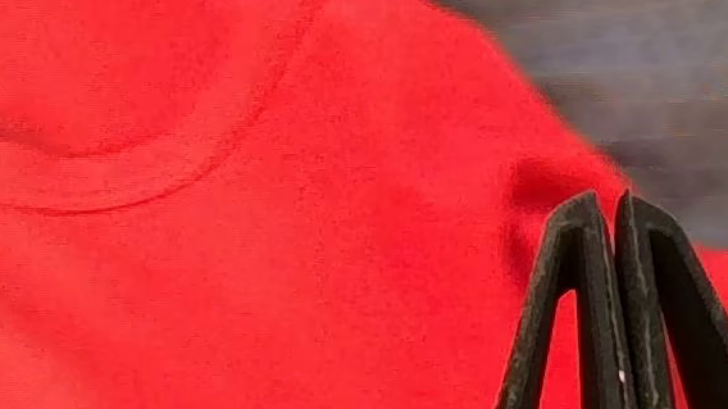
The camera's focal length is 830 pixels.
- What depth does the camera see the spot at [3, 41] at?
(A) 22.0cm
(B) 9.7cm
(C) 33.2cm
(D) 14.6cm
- (A) 22.0cm
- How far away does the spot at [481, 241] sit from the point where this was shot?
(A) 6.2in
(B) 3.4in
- (A) 6.2in
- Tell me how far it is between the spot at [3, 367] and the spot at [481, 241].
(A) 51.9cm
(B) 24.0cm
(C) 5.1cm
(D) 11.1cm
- (D) 11.1cm
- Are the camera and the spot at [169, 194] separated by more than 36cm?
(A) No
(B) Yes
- (A) No
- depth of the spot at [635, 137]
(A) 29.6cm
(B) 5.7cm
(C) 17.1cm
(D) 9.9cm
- (C) 17.1cm
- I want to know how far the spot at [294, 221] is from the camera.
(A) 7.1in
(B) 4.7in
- (A) 7.1in
